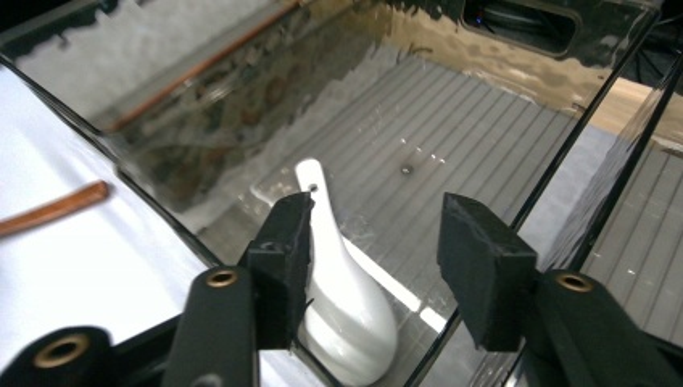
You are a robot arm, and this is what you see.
The image puts the point at [260, 218] at a depth of 0.225 m.
The image puts the point at [49, 29] at a depth of 0.250 m.
Comparing the point at [82, 252] with the white spoon at [342, 299], the nearer to the camera is the white spoon at [342, 299].
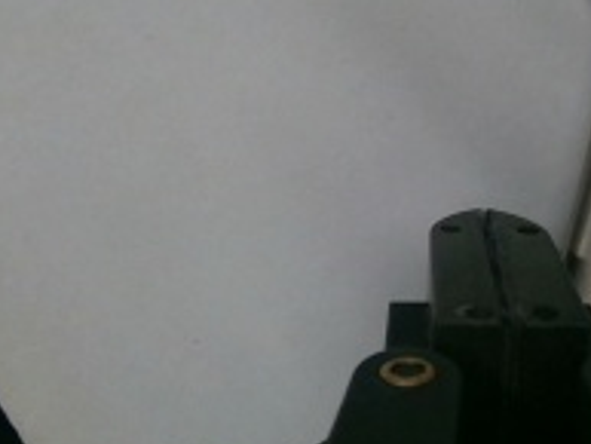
The image puts the point at [414, 270] at a depth of 0.111 m.
The image puts the point at [347, 173] at a depth of 0.118 m.
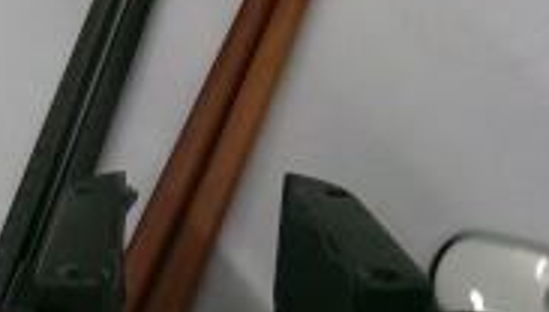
The image puts the point at [382, 88] at a depth of 0.145 m.
The image puts the brown chopsticks at [253, 100] at a depth of 0.138 m.
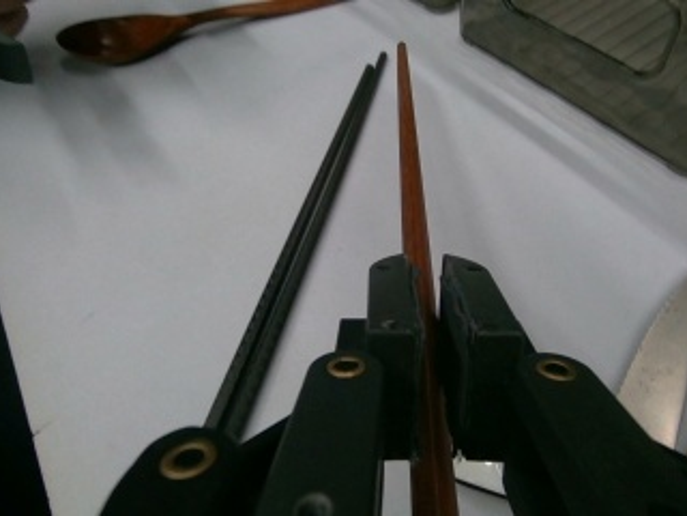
The image puts the knife at [664, 345] at a depth of 0.145 m.
The image puts the point at [46, 422] at a depth of 0.177 m.
